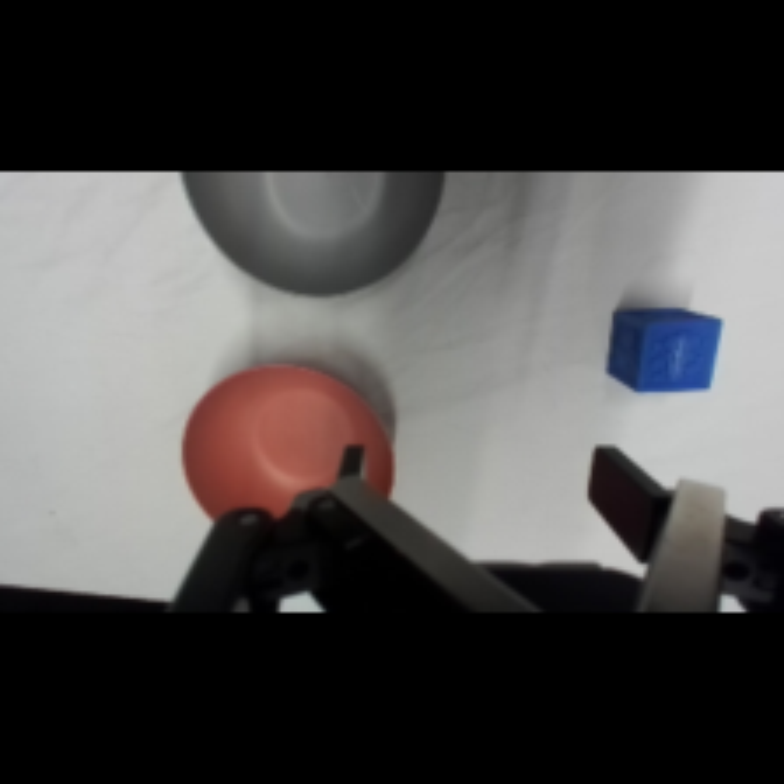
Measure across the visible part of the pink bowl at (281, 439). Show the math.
Real span ~ 16.4 cm
Opposite edges: (182, 458), (377, 420)
Apparent span = sqrt((377 - 182)**2 + (458 - 420)**2) = 199 px
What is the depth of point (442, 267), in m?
0.349
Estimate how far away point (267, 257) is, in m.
0.320
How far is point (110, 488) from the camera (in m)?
0.425
